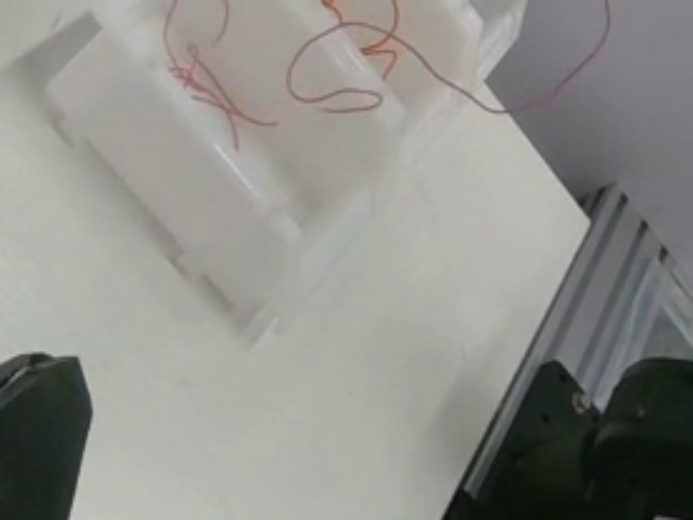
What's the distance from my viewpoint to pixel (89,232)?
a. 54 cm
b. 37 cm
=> a
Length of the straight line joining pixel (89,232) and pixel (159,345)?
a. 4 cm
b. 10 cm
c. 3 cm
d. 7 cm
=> d
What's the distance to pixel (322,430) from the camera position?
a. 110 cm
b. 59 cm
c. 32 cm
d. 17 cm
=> b
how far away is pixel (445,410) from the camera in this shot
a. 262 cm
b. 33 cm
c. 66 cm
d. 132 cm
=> c
